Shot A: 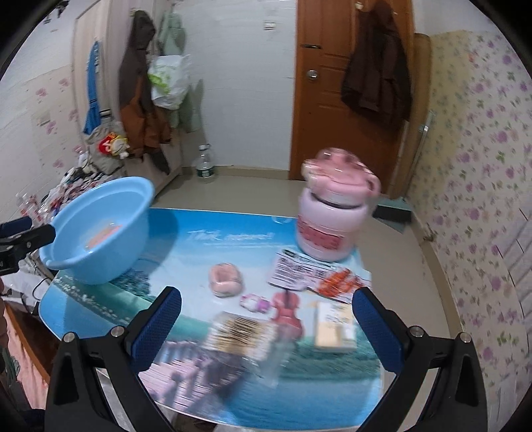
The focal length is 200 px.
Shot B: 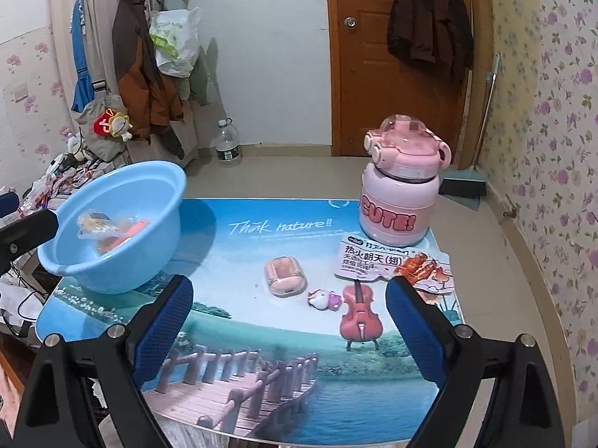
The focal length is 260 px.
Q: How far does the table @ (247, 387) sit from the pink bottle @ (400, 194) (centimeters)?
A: 26.0 centimetres.
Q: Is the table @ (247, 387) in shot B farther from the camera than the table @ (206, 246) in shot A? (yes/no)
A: No.
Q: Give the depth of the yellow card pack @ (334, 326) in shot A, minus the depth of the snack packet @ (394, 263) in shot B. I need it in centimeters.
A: -9.4 centimetres.
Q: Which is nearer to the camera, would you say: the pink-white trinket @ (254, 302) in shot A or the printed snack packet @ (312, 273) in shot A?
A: The pink-white trinket.
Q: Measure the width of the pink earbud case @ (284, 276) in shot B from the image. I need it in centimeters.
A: 4.1 centimetres.
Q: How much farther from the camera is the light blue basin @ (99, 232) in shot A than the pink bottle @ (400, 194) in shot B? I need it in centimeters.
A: 5.6 centimetres.
